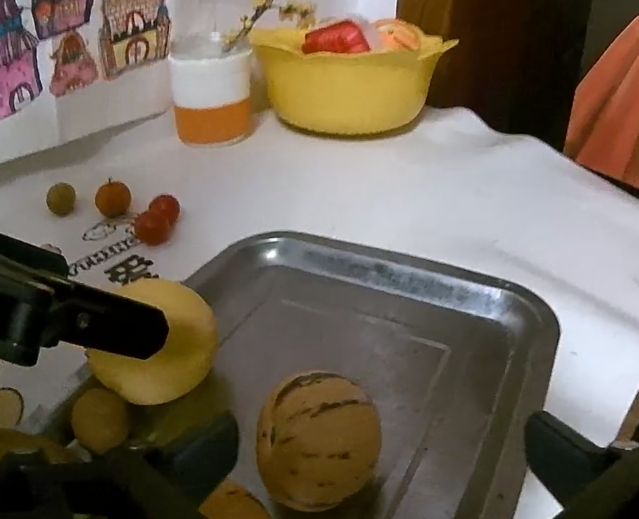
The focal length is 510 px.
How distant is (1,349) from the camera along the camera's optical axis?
0.111 metres

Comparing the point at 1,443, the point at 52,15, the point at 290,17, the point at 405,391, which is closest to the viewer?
the point at 1,443

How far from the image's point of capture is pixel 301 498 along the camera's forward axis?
15.5cm

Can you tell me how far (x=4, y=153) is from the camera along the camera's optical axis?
39.3 cm

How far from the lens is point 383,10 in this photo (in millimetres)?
615

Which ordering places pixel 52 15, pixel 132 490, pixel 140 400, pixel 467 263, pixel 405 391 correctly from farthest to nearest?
pixel 52 15 > pixel 467 263 > pixel 405 391 > pixel 140 400 > pixel 132 490

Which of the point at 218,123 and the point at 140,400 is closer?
the point at 140,400

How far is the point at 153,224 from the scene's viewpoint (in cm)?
34.5

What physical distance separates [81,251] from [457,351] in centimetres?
26.7

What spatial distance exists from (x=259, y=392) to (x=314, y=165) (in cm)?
27.3

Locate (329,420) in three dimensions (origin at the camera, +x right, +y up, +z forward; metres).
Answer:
(0.002, -0.049, 0.151)

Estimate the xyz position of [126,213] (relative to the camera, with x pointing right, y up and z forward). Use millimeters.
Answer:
(-156, 39, 392)

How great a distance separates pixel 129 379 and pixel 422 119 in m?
0.462

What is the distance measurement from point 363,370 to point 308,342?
3.5 cm

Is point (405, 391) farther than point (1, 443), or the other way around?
point (405, 391)

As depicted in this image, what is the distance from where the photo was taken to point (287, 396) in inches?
6.32

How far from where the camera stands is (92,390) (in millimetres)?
210

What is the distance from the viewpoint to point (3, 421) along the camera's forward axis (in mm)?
216

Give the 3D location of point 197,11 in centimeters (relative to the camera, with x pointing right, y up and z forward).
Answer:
(-13.4, 26.1, 48.6)

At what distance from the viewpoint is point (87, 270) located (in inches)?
12.85

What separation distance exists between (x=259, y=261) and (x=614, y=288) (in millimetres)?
242

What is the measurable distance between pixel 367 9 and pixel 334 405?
61.4 centimetres
